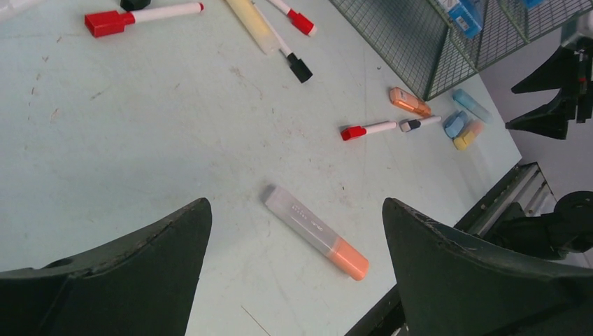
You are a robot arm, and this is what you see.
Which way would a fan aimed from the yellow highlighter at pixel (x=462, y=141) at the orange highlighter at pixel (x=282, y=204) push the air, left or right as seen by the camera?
Left

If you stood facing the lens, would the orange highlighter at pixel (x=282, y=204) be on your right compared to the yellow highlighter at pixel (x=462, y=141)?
Yes

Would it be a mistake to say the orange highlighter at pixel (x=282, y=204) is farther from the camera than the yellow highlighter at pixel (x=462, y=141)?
Yes

